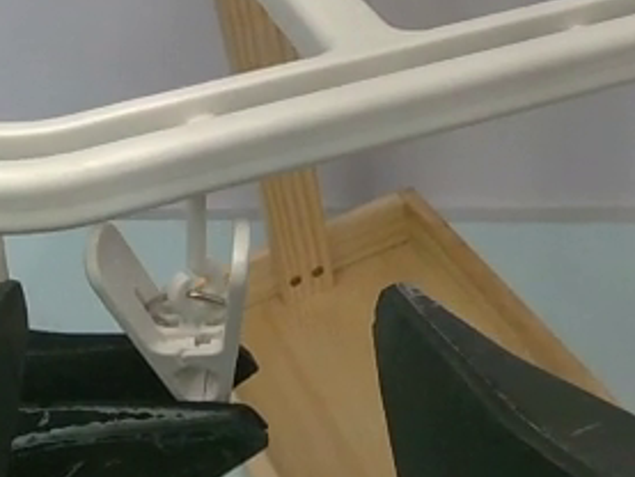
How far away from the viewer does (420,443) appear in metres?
0.122

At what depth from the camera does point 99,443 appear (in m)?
0.176

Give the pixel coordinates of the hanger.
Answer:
(379, 88)

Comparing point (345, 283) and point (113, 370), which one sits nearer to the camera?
point (113, 370)

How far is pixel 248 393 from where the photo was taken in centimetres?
71.0

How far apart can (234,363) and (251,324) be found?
1.895ft

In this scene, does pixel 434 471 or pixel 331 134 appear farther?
pixel 331 134

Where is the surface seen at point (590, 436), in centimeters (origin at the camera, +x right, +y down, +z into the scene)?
(2.5, 1.8, 8.8)

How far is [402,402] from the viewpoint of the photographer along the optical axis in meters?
0.133

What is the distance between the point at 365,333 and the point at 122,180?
60.5cm

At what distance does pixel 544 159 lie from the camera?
813 mm

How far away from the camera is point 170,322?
18.2cm

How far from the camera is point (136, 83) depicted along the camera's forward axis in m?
0.814

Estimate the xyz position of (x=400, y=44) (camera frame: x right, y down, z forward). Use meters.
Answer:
(0.014, -0.035, 0.164)

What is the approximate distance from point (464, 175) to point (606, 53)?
66.9 centimetres

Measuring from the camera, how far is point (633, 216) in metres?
0.813

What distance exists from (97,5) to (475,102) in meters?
0.661

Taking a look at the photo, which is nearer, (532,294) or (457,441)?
(457,441)
